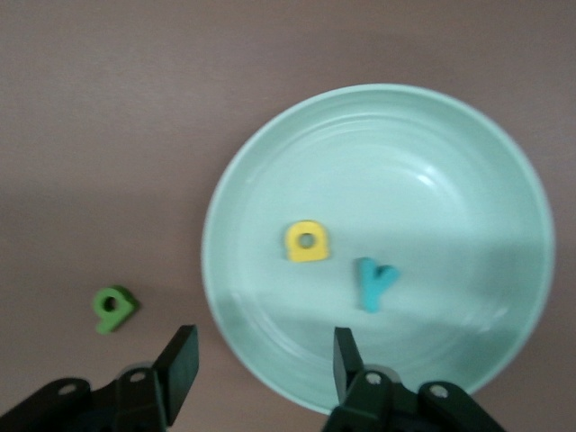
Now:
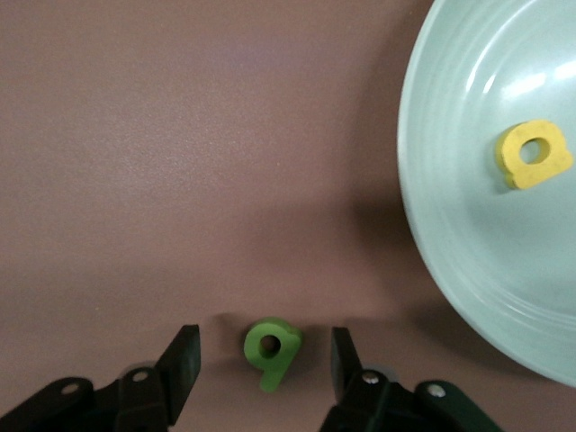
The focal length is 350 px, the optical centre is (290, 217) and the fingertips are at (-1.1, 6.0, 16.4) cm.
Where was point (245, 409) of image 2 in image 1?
[82, 340]
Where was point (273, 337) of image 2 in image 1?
[114, 299]
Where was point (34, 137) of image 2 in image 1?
out of view
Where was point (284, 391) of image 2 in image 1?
[112, 335]
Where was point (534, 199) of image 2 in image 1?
[300, 270]
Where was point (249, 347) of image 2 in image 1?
[95, 301]
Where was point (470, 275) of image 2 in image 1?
[245, 303]
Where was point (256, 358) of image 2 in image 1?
[98, 309]
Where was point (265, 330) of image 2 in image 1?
[110, 293]
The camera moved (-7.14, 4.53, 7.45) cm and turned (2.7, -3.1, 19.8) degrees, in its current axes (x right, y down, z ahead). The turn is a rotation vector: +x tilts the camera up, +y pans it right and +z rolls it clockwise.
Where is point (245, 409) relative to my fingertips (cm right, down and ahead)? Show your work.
In image 1: (82, 340)
Lens distortion: small
With the camera's turn undone = (82, 340) rotated by (-2.7, 3.1, -19.8) degrees = (158, 415)
Shift in x = 158 - 245 = -87 px
Pixels from centre = 158 - 290 = -132 px
Depth = (focal length × move right - pixels from centre × move ahead) / shift = (350 × (-7.14) - (-132) × 7.45) / (-87) = (-2499 - (-983.4)) / (-87) = -1515.6 / (-87) = 17.4 cm
Right of the camera = (x - centre x) × depth / focal length = (245 - 290) × 17.4 / 350 = -2.2 cm
Down from the camera = (y - centre y) × depth / focal length = (409 - 217) × 17.4 / 350 = 9.5 cm
Offset = (right, down, depth) - fingertips = (-2.2, 9.5, 17.4) - (-1.1, 6.0, 16.4) = (-1.1, 3.5, 1.0) cm
Would the fingertips close on that exact spot? no
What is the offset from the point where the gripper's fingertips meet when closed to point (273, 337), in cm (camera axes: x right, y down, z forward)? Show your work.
In image 1: (114, 299)
Lens distortion: small
With the camera's turn undone = (114, 299) rotated by (-2.7, 3.1, -19.8) degrees = (174, 366)
Shift in x = 174 - 273 = -99 px
Pixels from centre = 174 - 290 = -116 px
Depth = (focal length × move right - pixels from centre × move ahead) / shift = (350 × (-7.14) - (-116) × 7.45) / (-99) = (-2499 - (-864.2)) / (-99) = -1634.8 / (-99) = 16.5 cm
Right of the camera = (x - centre x) × depth / focal length = (273 - 290) × 16.5 / 350 = -0.8 cm
Down from the camera = (y - centre y) × depth / focal length = (337 - 217) × 16.5 / 350 = 5.7 cm
Offset = (right, down, depth) - fingertips = (-0.8, 5.7, 16.5) - (-1.1, 6.0, 16.4) = (0.3, -0.3, 0.1) cm
Would the fingertips close on that exact spot? yes
